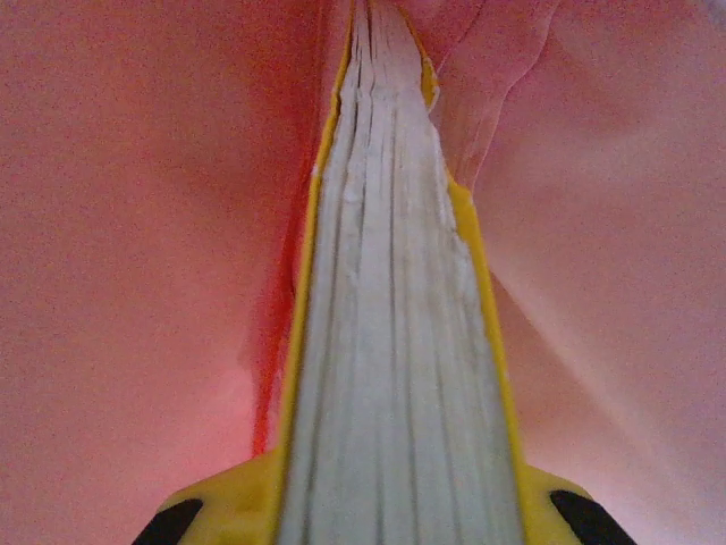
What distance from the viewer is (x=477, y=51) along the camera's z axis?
133 mm

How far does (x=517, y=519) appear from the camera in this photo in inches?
2.25

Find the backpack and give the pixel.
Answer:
[136, 284]

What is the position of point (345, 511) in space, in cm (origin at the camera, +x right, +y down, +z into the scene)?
(-0.3, 2.9, 5.4)

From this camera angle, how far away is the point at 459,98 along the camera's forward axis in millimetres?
137

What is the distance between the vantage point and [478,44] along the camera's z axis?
0.132 meters

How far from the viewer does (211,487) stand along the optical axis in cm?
6.7

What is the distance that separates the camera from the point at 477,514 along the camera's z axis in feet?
0.189

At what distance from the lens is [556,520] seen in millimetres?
56

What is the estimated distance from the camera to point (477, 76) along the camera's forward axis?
0.444 feet

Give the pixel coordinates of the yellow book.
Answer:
[393, 341]
